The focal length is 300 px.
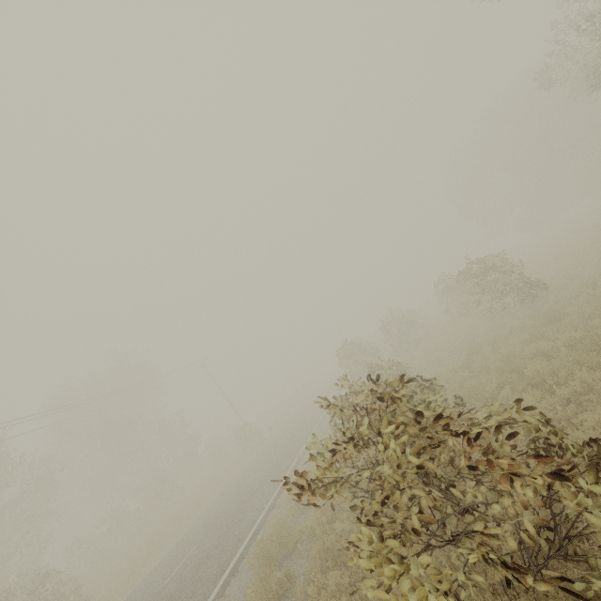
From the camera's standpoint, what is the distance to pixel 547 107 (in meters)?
28.2

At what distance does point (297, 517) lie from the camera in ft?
30.6

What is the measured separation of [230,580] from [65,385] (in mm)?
33036

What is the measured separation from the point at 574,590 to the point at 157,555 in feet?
62.4

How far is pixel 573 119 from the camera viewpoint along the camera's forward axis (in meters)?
26.5

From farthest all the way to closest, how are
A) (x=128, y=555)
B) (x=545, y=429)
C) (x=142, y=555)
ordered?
(x=128, y=555) → (x=142, y=555) → (x=545, y=429)

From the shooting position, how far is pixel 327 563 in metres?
6.00

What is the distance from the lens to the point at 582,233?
70.6 ft

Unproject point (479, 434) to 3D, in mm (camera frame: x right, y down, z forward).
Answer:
(1764, 1319, 2963)

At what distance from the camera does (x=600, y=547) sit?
10.6ft

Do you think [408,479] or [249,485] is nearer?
[408,479]

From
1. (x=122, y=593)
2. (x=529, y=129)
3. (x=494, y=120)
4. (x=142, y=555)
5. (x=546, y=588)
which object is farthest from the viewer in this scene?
(x=494, y=120)

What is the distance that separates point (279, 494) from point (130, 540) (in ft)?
70.1

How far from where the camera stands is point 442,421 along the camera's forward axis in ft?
10.3

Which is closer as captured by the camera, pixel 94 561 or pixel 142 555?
pixel 142 555

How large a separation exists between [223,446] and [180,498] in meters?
6.11

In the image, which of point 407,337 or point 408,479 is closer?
point 408,479
